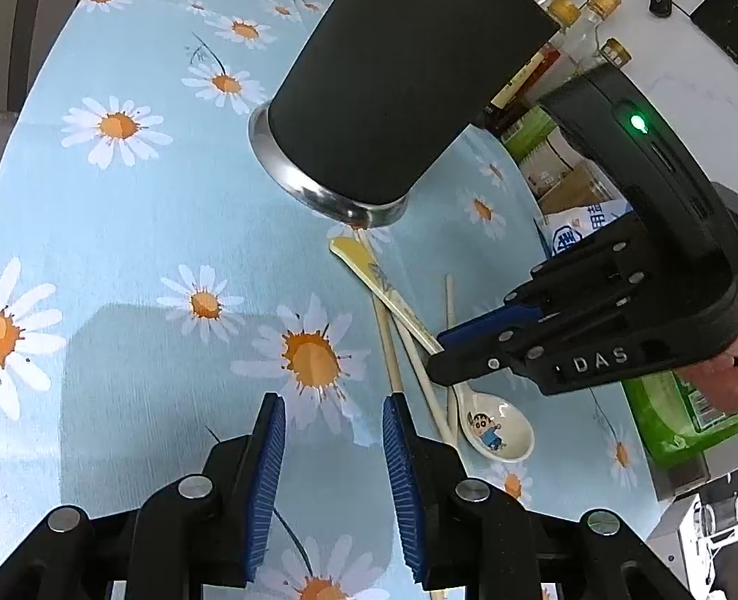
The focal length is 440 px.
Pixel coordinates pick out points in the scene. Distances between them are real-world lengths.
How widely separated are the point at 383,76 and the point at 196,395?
0.166 metres

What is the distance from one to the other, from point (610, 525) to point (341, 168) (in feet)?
0.700

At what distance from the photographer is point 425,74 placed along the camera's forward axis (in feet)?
0.618

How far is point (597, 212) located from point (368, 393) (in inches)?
12.61

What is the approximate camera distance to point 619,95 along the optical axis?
4.30 inches

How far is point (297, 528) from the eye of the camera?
0.483 ft

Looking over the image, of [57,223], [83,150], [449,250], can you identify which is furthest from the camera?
[449,250]

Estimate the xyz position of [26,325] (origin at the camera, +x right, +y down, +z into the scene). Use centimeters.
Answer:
(-12.4, 0.9, 12.4)

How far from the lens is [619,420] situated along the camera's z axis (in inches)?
13.16

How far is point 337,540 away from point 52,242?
0.167 metres

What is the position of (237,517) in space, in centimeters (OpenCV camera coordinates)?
(-2.4, 4.1, 7.3)

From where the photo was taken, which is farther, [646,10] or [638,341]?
[646,10]

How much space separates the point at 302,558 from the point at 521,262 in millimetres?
298

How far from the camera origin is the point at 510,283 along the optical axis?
1.086 feet

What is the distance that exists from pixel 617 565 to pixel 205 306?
0.553 ft

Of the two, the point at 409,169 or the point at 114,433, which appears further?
the point at 409,169

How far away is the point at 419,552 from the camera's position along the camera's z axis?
72mm

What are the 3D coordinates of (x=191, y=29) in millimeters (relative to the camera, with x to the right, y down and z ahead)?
(-139, -218, 282)

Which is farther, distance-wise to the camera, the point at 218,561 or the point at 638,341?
the point at 638,341

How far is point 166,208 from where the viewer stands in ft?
0.614

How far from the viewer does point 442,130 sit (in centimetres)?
22.2

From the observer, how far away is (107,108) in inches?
7.65

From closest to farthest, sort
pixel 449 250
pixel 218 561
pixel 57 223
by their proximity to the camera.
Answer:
1. pixel 218 561
2. pixel 57 223
3. pixel 449 250
